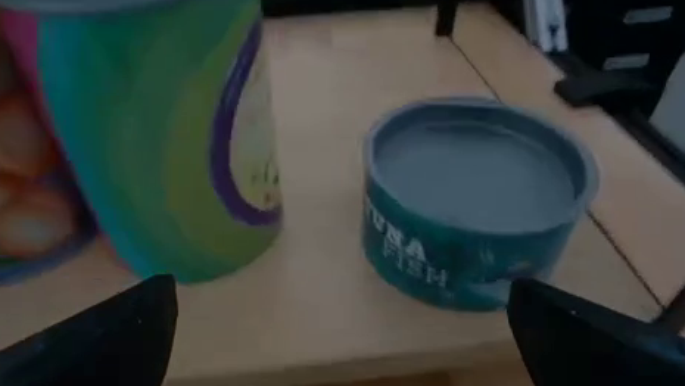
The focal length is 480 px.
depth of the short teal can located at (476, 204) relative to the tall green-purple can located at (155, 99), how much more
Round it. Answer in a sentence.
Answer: It's 3 cm deeper.
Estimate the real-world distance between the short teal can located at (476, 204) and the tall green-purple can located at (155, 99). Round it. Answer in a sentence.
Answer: That's roughly 9 cm.
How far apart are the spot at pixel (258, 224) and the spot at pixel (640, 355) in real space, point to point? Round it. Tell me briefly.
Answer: ~10 cm
